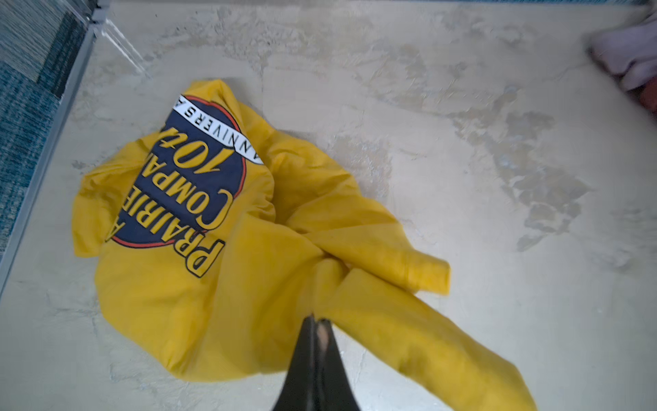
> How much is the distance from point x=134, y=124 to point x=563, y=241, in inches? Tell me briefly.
Around 21.0 in, point to point.
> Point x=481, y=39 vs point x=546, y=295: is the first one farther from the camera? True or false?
true
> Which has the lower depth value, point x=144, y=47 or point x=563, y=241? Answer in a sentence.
Point x=563, y=241 is nearer.
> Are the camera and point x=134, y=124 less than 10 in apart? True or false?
false
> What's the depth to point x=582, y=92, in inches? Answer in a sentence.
The camera is 11.9 in from point x=582, y=92.
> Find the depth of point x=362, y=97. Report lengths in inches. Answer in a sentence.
The depth is 12.1 in.
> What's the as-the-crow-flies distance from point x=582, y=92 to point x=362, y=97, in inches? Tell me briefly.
11.4 in
